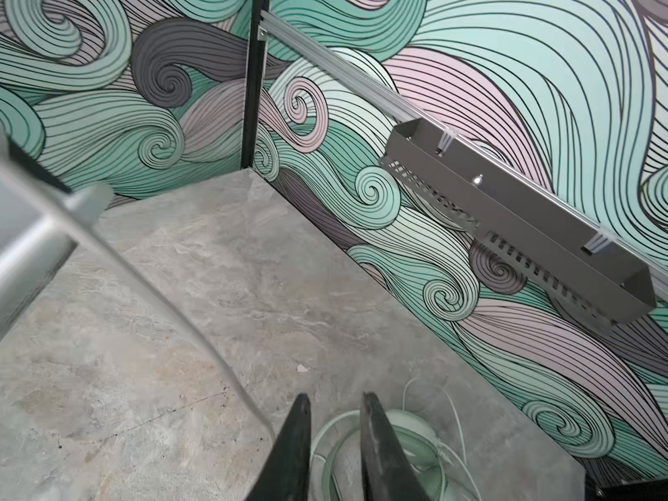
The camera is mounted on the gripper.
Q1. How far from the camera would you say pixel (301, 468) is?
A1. The camera sees pixel (301, 468) at a depth of 0.073 metres.

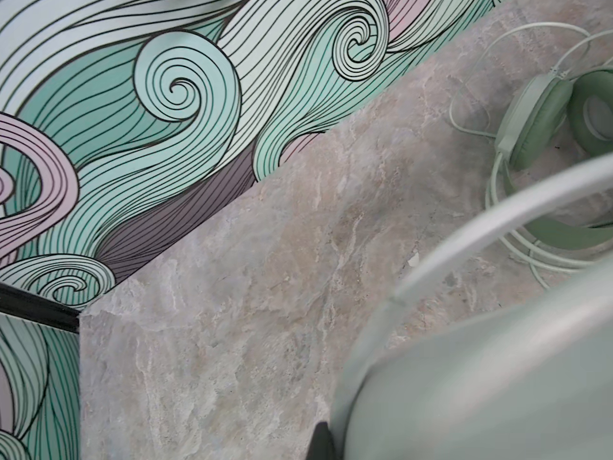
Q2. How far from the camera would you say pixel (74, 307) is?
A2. The camera sees pixel (74, 307) at a depth of 0.683 metres.

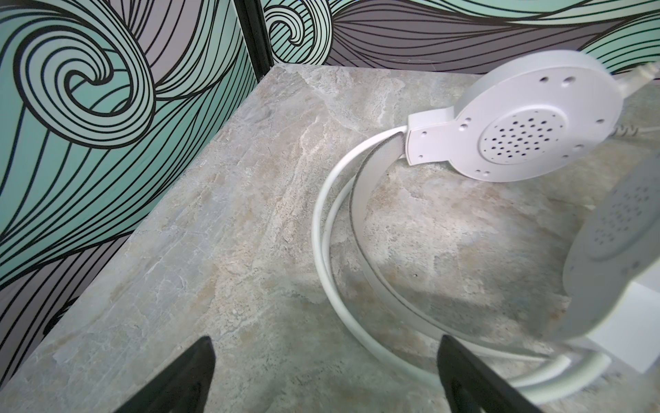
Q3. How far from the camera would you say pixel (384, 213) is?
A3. The camera sees pixel (384, 213) at a depth of 0.209 metres.

